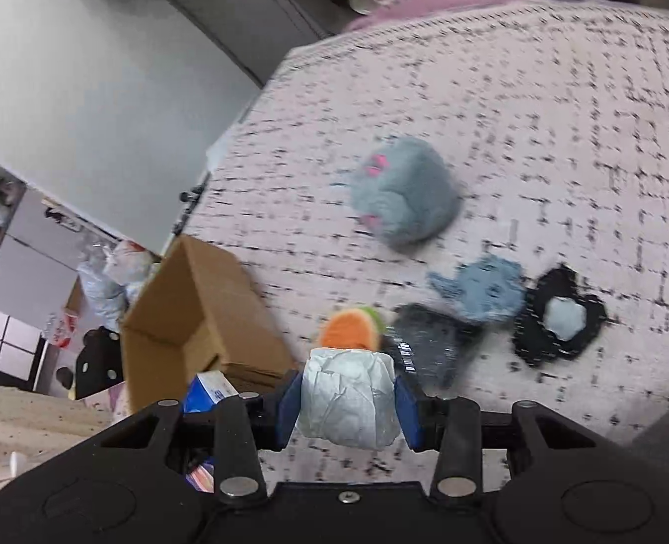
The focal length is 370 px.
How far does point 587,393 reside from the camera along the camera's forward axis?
0.185m

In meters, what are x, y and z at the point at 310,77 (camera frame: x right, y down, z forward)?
(-0.041, -0.317, 0.544)

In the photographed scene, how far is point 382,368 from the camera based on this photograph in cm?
13.2

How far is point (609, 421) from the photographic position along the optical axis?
168mm

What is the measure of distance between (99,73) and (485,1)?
4.419ft

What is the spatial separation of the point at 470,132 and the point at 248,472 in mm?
349

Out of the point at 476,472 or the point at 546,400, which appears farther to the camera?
the point at 546,400

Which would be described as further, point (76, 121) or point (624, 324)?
point (76, 121)

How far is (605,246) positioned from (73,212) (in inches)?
67.85

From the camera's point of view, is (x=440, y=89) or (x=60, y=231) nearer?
(x=440, y=89)

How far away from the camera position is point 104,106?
111.8cm

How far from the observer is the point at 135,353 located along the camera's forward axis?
386 millimetres

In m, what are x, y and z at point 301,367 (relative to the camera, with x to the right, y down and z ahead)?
(-0.030, 0.086, 0.328)

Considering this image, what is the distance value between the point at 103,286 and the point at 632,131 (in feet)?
5.819

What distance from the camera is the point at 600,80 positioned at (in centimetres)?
25.7

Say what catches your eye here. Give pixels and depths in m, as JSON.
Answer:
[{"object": "burger plush", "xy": [351, 329], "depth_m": 0.275}]

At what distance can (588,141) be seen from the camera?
245mm

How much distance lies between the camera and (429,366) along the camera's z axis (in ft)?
0.734
